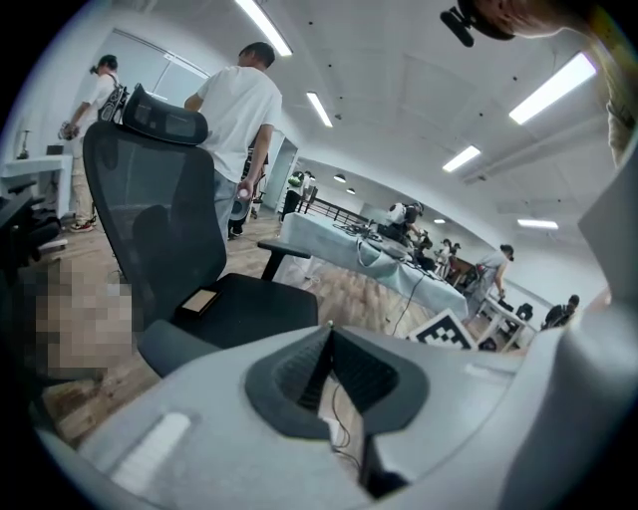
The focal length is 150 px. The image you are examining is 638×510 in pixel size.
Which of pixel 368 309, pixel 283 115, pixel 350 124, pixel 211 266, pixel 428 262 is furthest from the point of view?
pixel 350 124

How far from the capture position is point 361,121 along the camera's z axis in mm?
3311

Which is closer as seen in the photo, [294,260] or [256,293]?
[256,293]

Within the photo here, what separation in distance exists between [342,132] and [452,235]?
16.040ft

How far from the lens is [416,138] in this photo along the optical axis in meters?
3.01

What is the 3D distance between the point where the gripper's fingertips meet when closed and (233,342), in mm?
440

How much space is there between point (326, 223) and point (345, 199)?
434.7 centimetres

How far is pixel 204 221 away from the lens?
19.65 inches

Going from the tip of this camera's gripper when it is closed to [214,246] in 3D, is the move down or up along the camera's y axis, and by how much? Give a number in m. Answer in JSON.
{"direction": "up", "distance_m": 0.076}

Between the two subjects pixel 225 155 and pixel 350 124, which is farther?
pixel 350 124

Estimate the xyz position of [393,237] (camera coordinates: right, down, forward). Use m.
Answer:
(0.484, -0.102, 1.016)

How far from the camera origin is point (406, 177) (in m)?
3.60

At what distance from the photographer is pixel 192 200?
1.432 feet

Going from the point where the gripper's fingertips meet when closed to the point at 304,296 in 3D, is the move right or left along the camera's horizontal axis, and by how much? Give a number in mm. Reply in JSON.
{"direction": "left", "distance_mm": 103}

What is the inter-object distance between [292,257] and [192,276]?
165.7 cm

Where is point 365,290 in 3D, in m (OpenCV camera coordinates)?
(0.556, 0.535, 2.013)

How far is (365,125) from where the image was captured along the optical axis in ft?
11.21

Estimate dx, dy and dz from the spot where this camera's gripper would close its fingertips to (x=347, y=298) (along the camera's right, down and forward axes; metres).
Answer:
(0.245, 0.478, 1.553)

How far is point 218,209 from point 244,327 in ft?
2.06

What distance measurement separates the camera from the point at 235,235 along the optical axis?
2002 millimetres

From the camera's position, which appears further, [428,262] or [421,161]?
[421,161]

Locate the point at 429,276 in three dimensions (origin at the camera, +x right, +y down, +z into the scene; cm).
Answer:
(60.3, 14.3, 76.8)

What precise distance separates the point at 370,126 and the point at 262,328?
5.00m

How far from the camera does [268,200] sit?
4535mm

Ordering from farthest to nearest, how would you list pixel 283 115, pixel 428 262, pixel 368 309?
pixel 283 115
pixel 368 309
pixel 428 262

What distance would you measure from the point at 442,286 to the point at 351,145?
14.613 feet

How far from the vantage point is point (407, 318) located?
1.78 m
